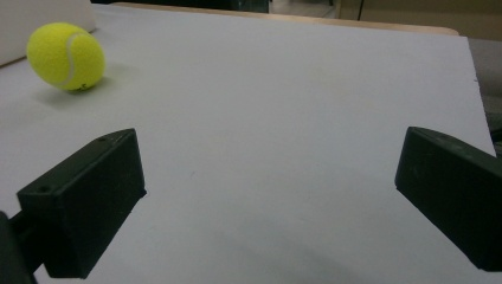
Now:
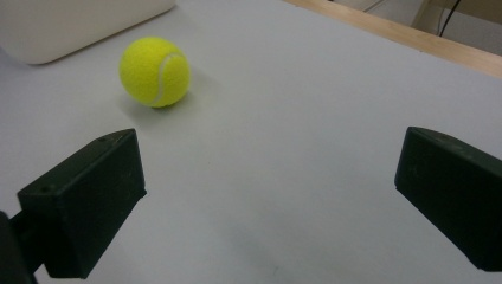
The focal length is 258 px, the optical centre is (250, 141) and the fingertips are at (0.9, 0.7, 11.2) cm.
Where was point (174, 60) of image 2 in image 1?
[82, 38]
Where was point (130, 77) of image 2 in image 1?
[38, 55]
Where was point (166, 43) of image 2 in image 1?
[74, 26]
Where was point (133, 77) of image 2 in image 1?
[40, 54]
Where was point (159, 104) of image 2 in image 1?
[74, 84]
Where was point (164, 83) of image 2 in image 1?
[74, 57]
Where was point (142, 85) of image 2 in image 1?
[51, 61]
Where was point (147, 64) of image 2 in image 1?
[53, 40]
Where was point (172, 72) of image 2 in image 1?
[81, 47]
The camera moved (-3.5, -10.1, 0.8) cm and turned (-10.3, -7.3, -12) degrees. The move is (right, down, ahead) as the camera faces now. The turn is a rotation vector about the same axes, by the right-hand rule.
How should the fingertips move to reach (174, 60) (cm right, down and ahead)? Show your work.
In image 1: (82, 38)
Lens distortion: small
Without the rotation = (82, 38) rotated by (10.3, 7.3, 12) degrees = (141, -43)
Disparity in y = -43 − 60 = -103 px
Pixels from centre = -43 − 141 = -184 px
Depth = (focal length × move down − pixels from centre × move ahead) / disparity = (258 × (-10.1) − (-184) × 0.8) / (-103) = (-2605.8 − (-147.2)) / (-103) = -2458.6 / (-103) = 23.9 cm
Right of the camera = (x − centre x) × depth / focal length = (174 − 250) × 23.9 / 258 = -7.0 cm
Down from the camera = (y − centre y) × depth / focal length = (60 − 141) × 23.9 / 258 = -7.5 cm
From the fingertips = (right, down, depth) − fingertips = (-7.0, -7.5, 23.9) − (0.9, 0.7, 11.2) = (-7.9, -8.2, 12.7) cm
Would closing now pinch that exact spot? no
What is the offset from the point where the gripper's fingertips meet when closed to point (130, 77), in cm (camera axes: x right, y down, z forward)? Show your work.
In image 1: (38, 55)
Lens distortion: small
Without the rotation = (38, 55) rotated by (10.3, 7.3, 12) degrees = (98, -30)
Disparity in y = -30 − 77 = -107 px
Pixels from centre = -30 − 141 = -171 px
Depth = (focal length × move down − pixels from centre × move ahead) / disparity = (258 × (-10.1) − (-171) × 0.8) / (-107) = (-2605.8 − (-136.8)) / (-107) = -2469 / (-107) = 23.1 cm
Right of the camera = (x − centre x) × depth / focal length = (130 − 250) × 23.1 / 258 = -10.7 cm
Down from the camera = (y − centre y) × depth / focal length = (77 − 141) × 23.1 / 258 = -5.7 cm
From the fingertips = (right, down, depth) − fingertips = (-10.7, -5.7, 23.1) − (0.9, 0.7, 11.2) = (-11.6, -6.4, 11.9) cm
Would closing now pinch that exact spot? no
